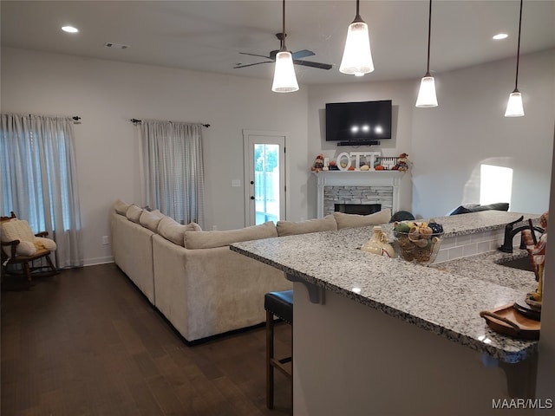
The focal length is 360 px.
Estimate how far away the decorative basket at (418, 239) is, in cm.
155.9
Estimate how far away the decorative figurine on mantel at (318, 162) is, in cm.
711.7
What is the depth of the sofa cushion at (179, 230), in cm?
313.3
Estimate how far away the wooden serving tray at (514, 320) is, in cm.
78.8
